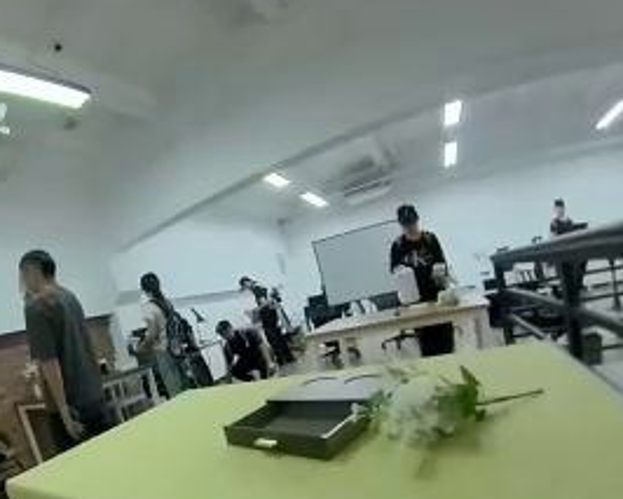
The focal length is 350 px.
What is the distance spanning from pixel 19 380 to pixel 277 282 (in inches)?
151.96

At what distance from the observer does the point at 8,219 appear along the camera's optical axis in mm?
2626

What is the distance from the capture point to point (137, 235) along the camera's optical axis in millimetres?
3499

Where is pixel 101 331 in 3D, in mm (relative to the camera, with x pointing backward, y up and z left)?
(-3197, -761, 2152)

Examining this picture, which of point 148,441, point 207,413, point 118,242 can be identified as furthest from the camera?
point 118,242

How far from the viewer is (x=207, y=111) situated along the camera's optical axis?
3.218 m

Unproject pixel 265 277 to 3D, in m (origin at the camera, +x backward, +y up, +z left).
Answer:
(-5.376, -0.402, 0.661)

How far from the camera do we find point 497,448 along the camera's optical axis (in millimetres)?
412

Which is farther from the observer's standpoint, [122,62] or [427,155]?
[427,155]

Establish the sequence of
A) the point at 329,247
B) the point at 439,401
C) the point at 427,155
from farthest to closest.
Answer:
the point at 427,155, the point at 329,247, the point at 439,401

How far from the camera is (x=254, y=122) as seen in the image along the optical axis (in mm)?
3056

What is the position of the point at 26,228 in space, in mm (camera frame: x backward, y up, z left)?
(-2774, 400, 2628)

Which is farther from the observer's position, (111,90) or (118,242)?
(118,242)

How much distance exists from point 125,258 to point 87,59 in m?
2.109

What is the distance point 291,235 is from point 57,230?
3591 mm

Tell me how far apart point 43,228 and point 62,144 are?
0.867 metres

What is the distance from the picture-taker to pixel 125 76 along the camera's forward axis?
2918mm

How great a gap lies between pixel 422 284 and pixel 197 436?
90.65 inches

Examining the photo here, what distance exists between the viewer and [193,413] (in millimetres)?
839

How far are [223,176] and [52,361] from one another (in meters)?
2.280

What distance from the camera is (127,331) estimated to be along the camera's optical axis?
11.273ft

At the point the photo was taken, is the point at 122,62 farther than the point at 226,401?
Yes

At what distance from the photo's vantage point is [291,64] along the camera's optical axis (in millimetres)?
2948
